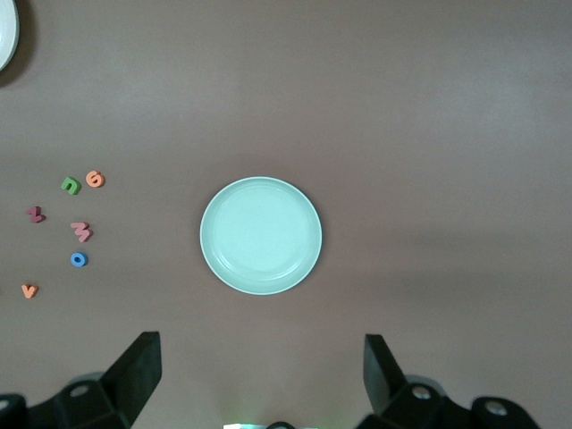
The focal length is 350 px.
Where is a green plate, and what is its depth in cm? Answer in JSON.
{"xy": [260, 234], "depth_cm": 58.2}
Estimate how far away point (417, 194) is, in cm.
57.1
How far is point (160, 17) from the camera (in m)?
0.526
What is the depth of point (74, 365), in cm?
65.1
